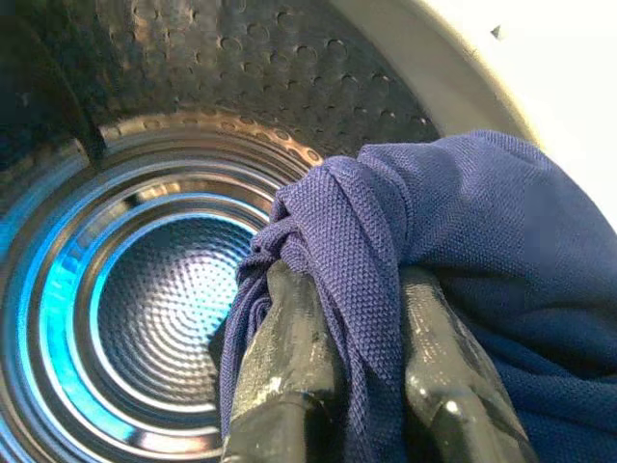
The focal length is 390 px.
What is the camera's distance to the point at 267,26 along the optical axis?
1.274 feet

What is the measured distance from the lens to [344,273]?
0.201 feet

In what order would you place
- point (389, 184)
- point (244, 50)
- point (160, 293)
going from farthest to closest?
point (160, 293) → point (244, 50) → point (389, 184)

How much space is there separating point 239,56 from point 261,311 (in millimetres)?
426

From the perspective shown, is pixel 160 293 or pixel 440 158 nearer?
pixel 440 158

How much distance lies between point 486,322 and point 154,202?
605 mm

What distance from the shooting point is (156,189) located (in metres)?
0.62

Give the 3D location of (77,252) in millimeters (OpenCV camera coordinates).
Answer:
(-343, 32, 574)

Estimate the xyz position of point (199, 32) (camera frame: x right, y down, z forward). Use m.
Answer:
(-0.122, -0.215, 0.424)

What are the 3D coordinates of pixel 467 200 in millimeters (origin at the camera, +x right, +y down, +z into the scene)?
(33, -6, 83)

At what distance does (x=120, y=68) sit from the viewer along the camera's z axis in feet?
1.59

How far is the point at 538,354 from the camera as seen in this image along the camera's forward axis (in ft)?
0.30

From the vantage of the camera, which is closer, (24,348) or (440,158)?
(440,158)

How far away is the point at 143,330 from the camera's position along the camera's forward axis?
0.58 meters

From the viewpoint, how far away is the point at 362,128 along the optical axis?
17.32 inches

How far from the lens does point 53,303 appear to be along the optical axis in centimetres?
55.0

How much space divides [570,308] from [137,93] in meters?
0.57

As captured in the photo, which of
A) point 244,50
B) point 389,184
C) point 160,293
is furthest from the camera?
point 160,293

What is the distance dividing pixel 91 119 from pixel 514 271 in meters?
0.60

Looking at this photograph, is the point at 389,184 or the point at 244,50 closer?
the point at 389,184

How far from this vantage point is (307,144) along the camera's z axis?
21.91 inches

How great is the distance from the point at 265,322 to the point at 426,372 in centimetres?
2.9

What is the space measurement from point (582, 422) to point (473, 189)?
0.05 meters
